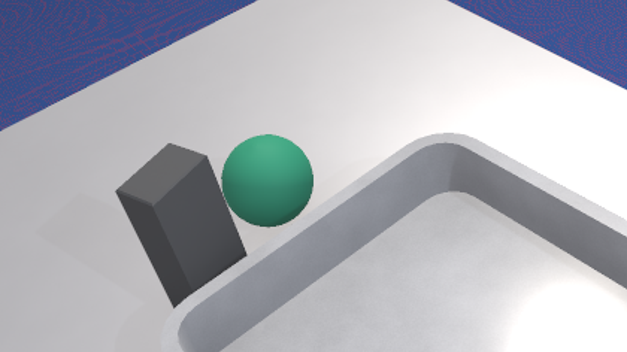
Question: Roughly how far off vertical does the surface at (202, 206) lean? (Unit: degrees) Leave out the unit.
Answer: 0

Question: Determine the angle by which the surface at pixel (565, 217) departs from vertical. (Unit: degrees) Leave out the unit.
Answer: 0

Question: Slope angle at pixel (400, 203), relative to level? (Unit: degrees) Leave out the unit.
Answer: 90

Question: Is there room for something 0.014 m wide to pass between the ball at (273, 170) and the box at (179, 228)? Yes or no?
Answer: yes

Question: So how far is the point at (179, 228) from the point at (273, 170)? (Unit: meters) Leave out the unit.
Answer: 0.072

